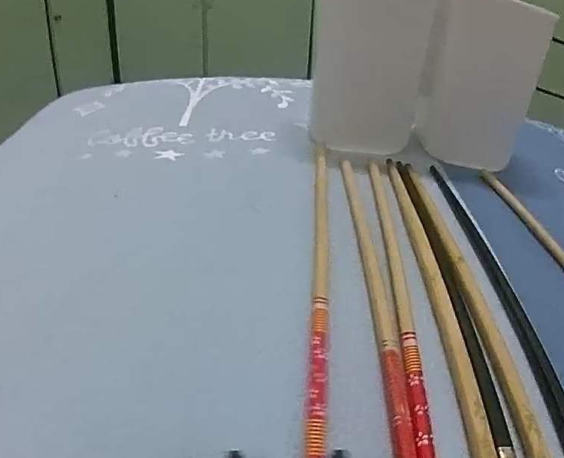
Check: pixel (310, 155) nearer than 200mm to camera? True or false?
False
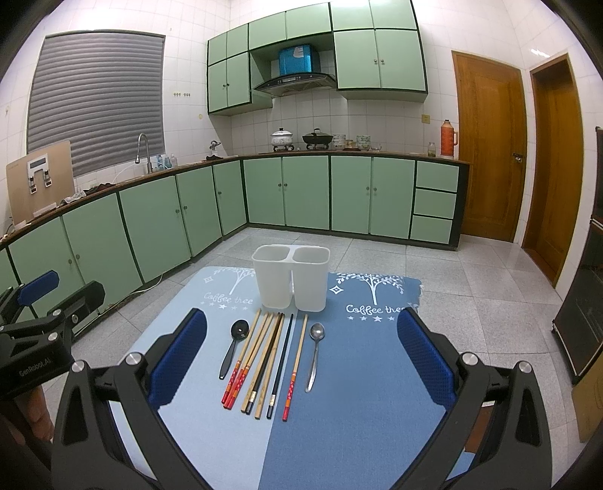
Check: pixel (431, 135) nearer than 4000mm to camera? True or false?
True
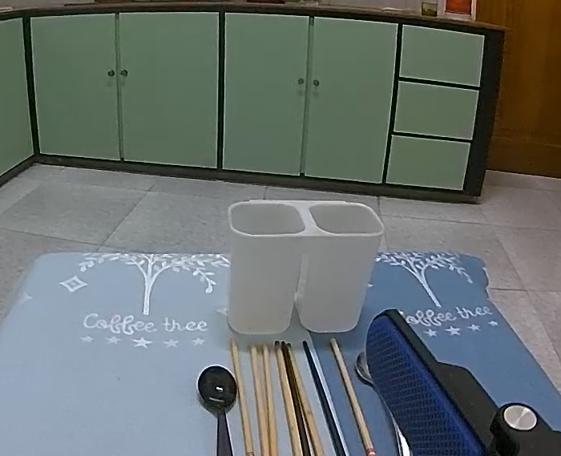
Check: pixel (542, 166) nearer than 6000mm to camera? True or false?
True
